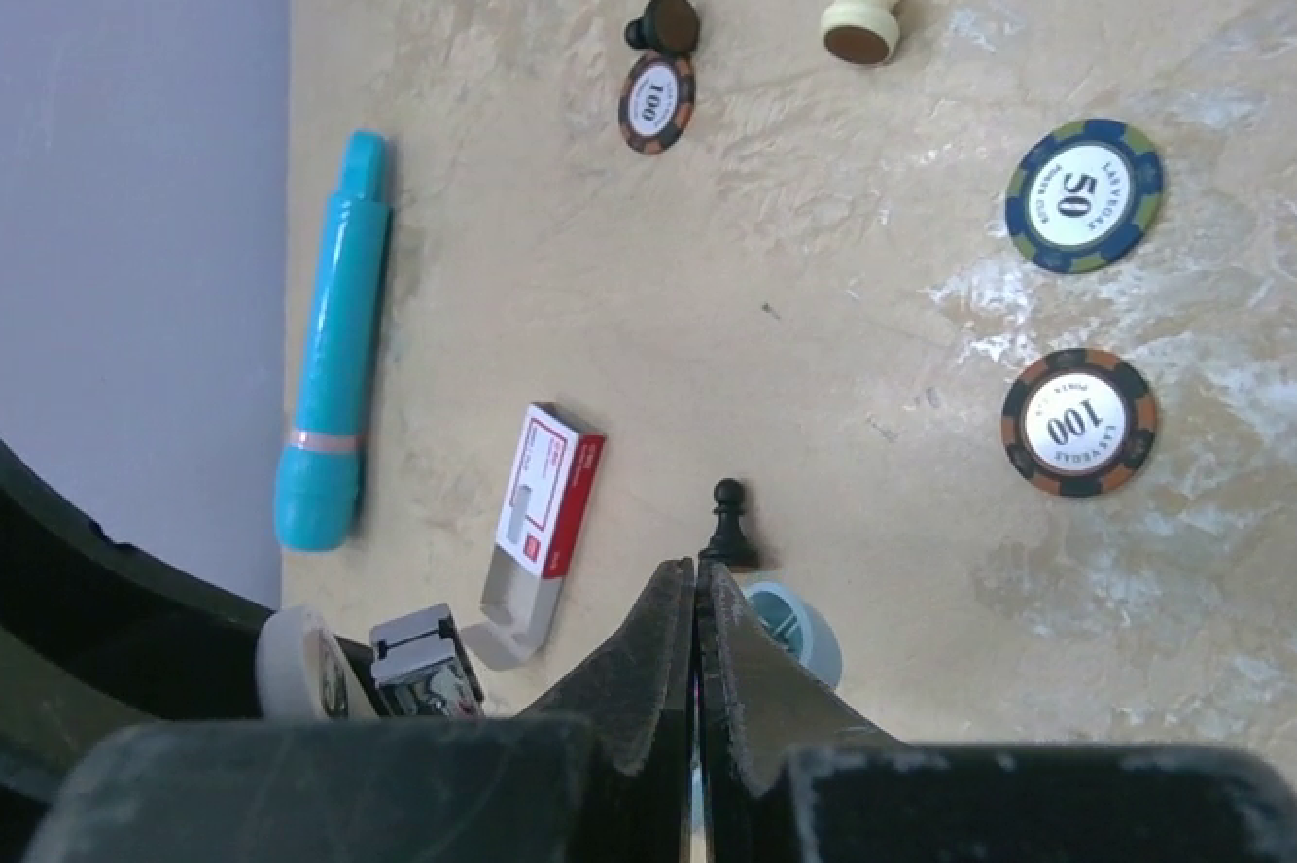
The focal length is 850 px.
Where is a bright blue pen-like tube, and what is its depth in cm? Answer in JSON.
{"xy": [319, 471], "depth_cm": 46.9}
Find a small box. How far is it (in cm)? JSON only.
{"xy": [559, 446], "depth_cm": 35.0}
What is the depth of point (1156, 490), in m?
0.214
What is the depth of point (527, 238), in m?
0.386
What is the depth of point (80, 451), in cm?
55.2
